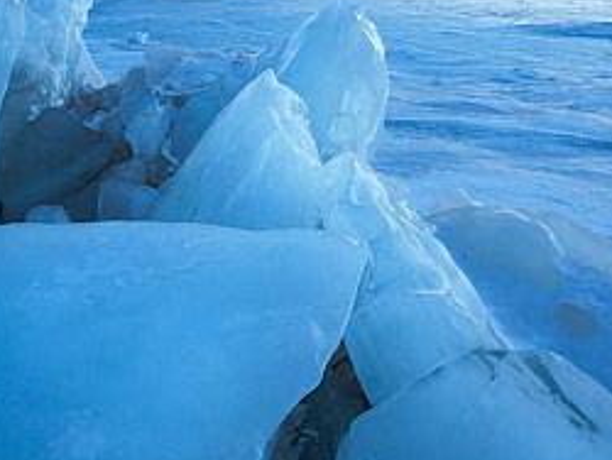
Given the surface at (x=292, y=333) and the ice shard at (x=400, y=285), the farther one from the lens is the ice shard at (x=400, y=285).
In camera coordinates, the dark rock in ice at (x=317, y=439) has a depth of 124.4 cm.
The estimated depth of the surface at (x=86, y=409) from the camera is 83.8 cm.
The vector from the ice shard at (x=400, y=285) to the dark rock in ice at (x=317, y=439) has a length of 27.7 cm.
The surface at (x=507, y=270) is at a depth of 163.4 cm.
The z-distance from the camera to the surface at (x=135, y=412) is 84.3 cm.
